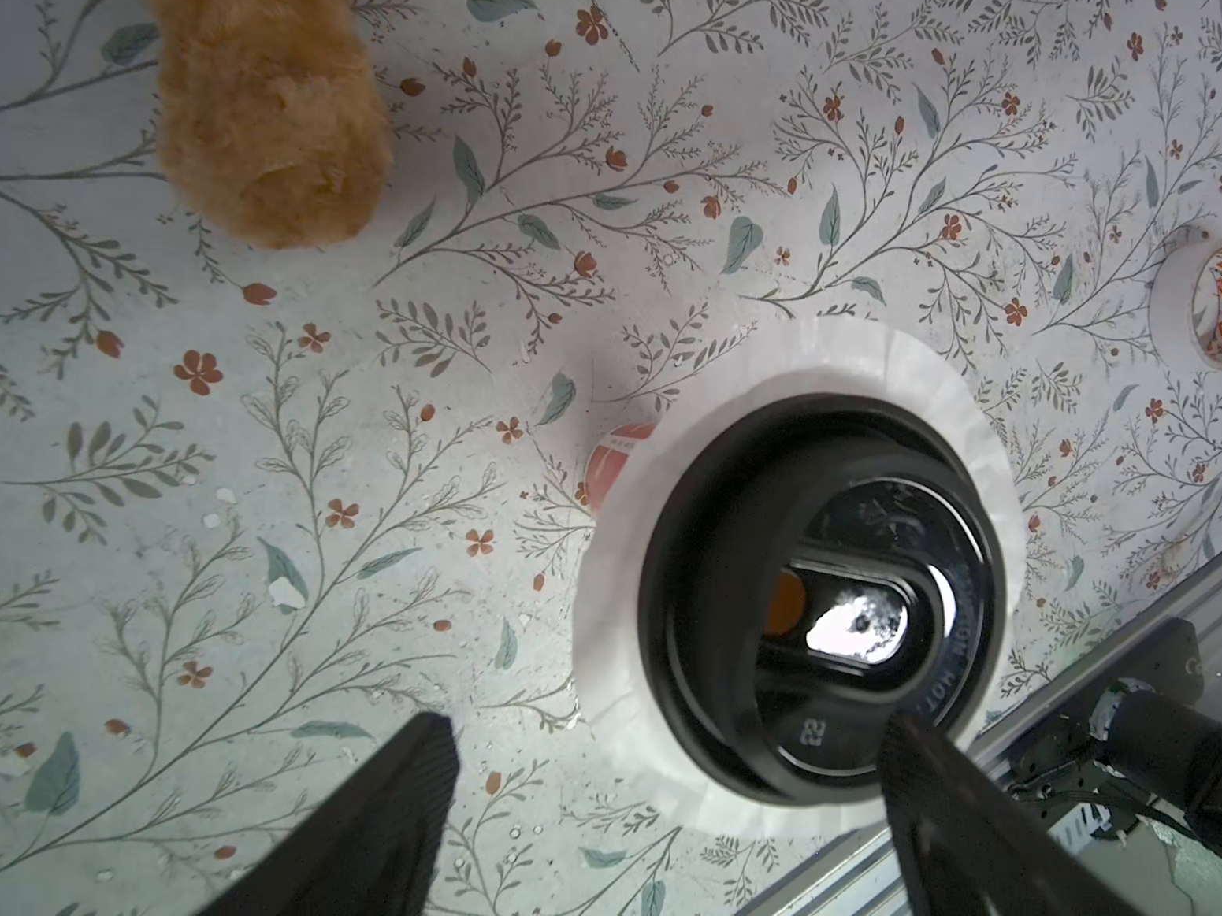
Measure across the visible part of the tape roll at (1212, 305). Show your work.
Real size ≈ 9.4 cm
Opposite edges: (1206, 231), (1206, 365)
Size in the image = 365 - 231 = 134 px
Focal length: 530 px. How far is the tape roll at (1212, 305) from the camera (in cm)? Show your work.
Depth = focal length * real size / size in the image = 530 * 9.4 / 134 = 37.2 cm
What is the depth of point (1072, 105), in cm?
35.5
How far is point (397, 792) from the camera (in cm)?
8.0
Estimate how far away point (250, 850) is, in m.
0.248
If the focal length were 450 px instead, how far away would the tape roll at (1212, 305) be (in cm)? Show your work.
Depth = focal length * real size / size in the image = 450 * 9.4 / 134 = 31.6 cm
